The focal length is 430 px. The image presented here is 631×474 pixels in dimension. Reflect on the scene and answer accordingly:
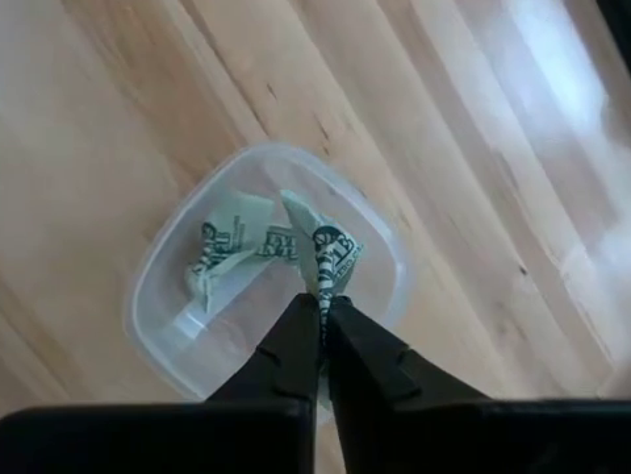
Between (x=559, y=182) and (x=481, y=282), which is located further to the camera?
(x=559, y=182)

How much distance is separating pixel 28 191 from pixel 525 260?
254 millimetres

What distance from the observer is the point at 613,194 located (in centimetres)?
28.3

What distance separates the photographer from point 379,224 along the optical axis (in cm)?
21.7

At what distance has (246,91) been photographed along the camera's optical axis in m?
0.19

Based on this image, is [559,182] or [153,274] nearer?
[153,274]

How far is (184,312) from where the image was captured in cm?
17.8

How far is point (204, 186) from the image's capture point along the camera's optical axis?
183 millimetres

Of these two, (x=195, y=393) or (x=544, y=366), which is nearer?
(x=195, y=393)

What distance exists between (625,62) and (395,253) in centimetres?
21.1

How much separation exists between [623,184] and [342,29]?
0.21m

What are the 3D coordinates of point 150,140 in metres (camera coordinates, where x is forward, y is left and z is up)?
(0.175, 0.070, 0.041)

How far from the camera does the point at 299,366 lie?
0.07 m

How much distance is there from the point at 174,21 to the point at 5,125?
8.1cm

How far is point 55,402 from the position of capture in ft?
0.52

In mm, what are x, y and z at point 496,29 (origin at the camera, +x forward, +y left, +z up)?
(248, -102, 118)

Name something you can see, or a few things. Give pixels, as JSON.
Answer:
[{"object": "clear cup", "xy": [161, 335]}]

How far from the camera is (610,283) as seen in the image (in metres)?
0.28
